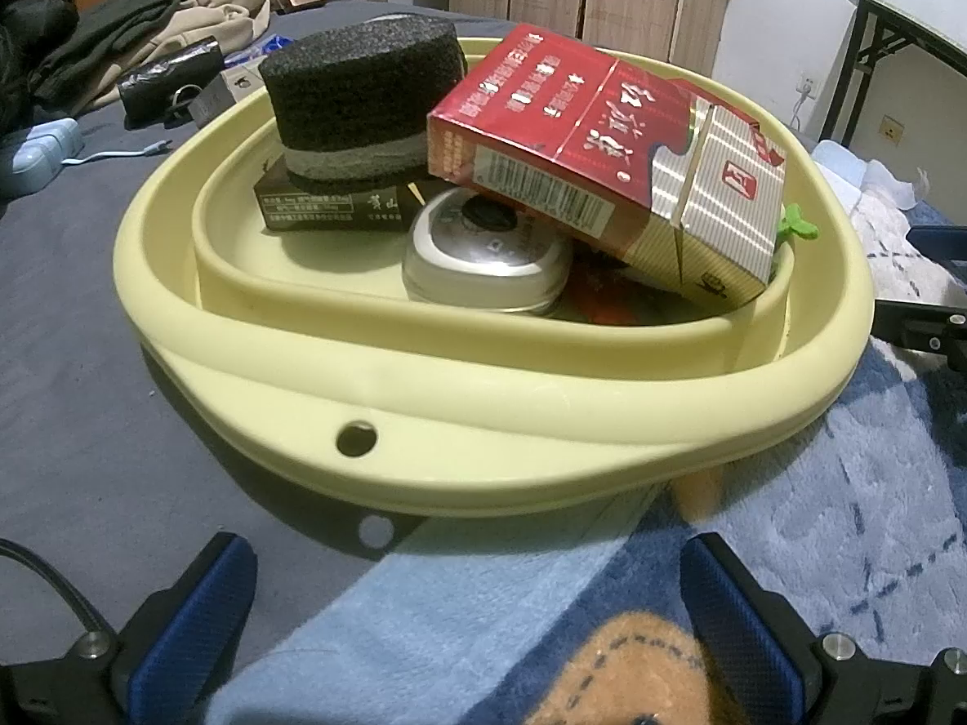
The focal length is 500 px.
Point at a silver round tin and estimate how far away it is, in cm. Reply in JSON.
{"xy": [487, 259], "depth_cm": 12.3}
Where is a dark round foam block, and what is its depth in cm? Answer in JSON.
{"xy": [359, 91], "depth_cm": 11.9}
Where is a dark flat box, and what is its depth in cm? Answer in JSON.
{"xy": [331, 206], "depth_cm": 17.1}
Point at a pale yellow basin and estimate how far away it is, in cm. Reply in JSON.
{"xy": [470, 420], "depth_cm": 9.0}
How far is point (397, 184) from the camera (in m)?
0.143
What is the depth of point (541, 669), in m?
0.090
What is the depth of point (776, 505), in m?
0.112
